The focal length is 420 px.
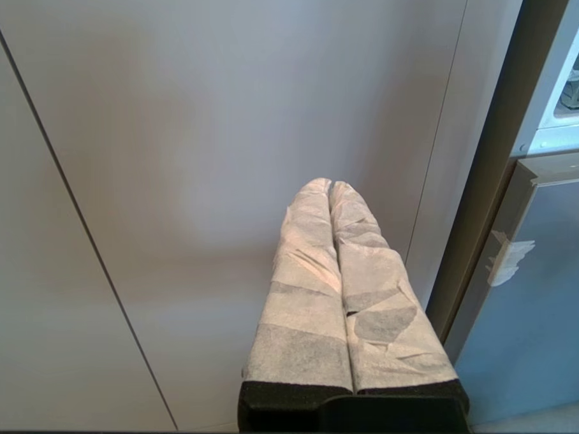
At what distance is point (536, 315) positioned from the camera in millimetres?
723

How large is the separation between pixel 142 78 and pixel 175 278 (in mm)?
299

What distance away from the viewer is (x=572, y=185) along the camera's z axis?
20.59 inches

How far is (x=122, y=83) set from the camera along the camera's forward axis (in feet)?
1.34

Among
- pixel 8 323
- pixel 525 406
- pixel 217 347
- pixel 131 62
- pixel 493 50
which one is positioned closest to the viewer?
pixel 131 62

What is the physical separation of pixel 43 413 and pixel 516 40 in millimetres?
967

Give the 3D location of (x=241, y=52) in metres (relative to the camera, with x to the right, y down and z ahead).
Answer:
(-0.049, -0.164, 0.415)

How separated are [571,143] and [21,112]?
667 mm

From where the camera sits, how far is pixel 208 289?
0.64 metres

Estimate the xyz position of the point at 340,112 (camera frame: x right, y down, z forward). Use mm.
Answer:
(59, -122, 484)

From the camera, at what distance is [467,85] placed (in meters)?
0.50

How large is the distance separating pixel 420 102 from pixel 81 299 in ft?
1.73

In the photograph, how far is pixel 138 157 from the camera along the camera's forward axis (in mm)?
466

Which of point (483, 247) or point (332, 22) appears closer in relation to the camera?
point (332, 22)

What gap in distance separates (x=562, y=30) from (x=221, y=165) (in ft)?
1.34

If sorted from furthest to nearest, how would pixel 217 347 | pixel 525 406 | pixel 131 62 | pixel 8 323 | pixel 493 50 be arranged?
pixel 525 406
pixel 217 347
pixel 8 323
pixel 493 50
pixel 131 62

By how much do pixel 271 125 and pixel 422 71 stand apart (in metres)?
0.18

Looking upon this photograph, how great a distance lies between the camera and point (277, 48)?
0.42 meters

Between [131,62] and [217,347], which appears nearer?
[131,62]

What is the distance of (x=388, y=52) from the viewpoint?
0.45 metres

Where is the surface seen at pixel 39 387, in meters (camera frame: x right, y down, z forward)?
(-0.430, 0.293, 0.713)

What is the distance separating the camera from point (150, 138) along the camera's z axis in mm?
454
